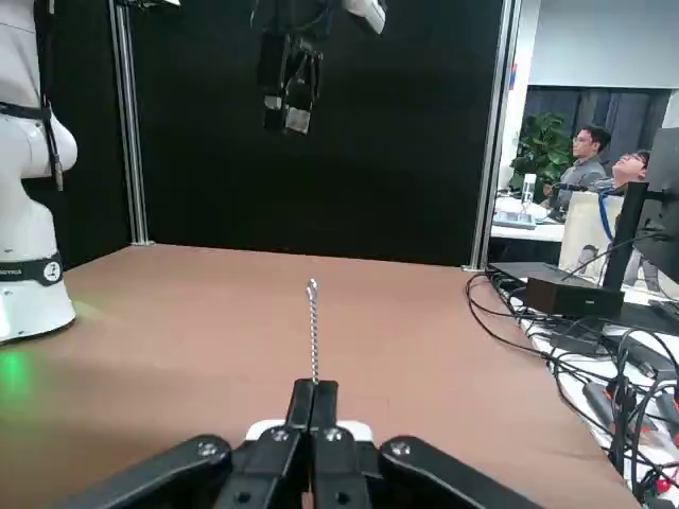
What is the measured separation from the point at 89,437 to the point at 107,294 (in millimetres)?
543

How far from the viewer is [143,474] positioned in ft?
0.30

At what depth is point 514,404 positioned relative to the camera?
0.65m

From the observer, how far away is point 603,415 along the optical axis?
61.9 centimetres

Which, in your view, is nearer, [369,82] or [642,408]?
[642,408]

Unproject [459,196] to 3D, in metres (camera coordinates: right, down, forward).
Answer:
(0.383, -0.192, 1.319)

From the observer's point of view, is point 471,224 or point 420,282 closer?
point 420,282

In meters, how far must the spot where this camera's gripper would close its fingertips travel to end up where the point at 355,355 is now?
0.63

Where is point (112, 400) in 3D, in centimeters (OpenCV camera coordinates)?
(-33.8, 21.4, 60.4)

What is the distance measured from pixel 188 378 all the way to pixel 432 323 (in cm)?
52.7

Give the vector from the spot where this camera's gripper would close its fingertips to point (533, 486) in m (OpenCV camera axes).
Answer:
(0.241, 0.224, 0.336)

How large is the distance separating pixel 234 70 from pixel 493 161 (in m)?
0.86

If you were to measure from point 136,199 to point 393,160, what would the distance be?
0.89m

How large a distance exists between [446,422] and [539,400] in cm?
18.3

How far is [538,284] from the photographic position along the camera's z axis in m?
0.99

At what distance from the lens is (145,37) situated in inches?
50.79

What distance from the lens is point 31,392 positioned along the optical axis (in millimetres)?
610

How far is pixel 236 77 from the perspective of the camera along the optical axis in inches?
51.05

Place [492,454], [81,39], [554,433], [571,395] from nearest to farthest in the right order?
[492,454] < [554,433] < [571,395] < [81,39]

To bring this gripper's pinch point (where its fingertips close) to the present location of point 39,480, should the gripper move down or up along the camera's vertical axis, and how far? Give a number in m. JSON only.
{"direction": "down", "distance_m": 0.199}

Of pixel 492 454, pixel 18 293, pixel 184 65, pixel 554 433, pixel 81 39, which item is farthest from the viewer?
pixel 184 65

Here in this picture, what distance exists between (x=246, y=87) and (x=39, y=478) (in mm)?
1153

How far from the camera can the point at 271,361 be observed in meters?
0.74

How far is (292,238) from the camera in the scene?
4.663 ft

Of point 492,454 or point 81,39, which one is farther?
point 81,39

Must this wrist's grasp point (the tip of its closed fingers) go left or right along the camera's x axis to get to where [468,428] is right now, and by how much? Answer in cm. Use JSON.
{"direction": "right", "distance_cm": 19.2}

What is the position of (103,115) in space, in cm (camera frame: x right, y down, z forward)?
(-73.1, -43.6, 125.5)
